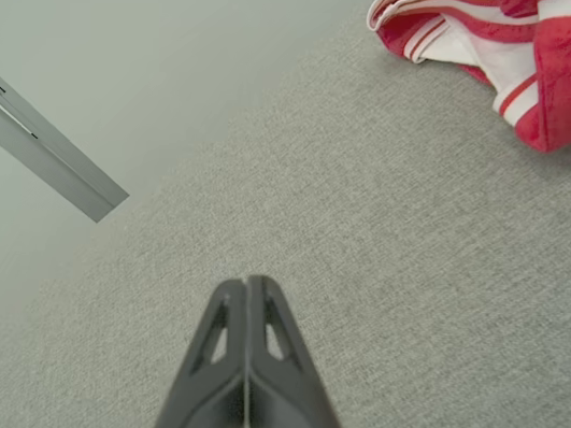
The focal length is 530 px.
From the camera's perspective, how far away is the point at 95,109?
2.336 ft

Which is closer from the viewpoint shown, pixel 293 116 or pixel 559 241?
pixel 559 241

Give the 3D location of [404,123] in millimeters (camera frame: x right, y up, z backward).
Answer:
(58, 44, -272)

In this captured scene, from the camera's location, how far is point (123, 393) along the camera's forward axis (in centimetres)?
25.9

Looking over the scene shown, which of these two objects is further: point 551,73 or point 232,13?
point 232,13

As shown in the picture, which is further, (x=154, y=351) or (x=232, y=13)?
(x=232, y=13)

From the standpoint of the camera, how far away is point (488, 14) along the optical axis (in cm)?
25.2

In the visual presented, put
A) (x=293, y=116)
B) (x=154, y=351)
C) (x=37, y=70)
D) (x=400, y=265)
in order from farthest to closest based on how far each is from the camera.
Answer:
(x=37, y=70) → (x=293, y=116) → (x=154, y=351) → (x=400, y=265)

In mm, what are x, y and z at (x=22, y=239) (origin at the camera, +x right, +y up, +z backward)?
(-409, -39, -786)

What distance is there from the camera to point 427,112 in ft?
0.881

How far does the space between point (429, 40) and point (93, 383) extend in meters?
0.256

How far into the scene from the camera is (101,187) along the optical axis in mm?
774

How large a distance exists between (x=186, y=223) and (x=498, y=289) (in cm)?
20.1

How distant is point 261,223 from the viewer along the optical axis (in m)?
0.287

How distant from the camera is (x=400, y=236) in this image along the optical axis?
22.6 cm

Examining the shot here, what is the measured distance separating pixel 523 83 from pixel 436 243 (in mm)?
69

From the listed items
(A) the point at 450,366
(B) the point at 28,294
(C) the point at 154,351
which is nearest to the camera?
(A) the point at 450,366

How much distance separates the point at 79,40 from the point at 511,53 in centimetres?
57.7

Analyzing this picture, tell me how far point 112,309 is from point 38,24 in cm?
48.0

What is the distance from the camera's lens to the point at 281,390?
0.075 metres

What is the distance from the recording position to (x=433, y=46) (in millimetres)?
285

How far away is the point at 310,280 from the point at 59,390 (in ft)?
0.559

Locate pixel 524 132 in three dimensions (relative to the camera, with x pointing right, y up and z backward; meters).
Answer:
(0.085, 0.029, -0.204)
